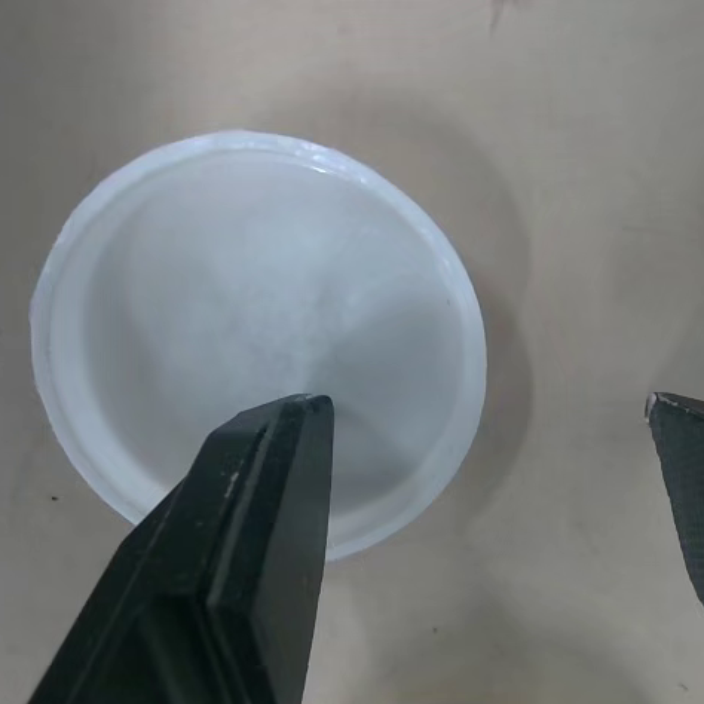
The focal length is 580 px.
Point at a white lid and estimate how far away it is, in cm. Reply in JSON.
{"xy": [256, 312], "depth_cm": 10.1}
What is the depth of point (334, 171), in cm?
8.6
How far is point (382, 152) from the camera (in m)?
0.10
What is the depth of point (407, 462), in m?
0.10
